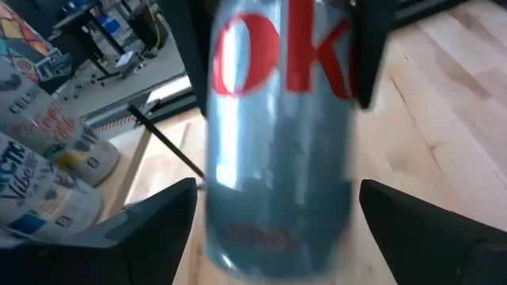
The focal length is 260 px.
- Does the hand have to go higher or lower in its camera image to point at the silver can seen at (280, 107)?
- Up, in the image.
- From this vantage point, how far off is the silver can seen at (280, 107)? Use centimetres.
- 8.3 cm from the camera.
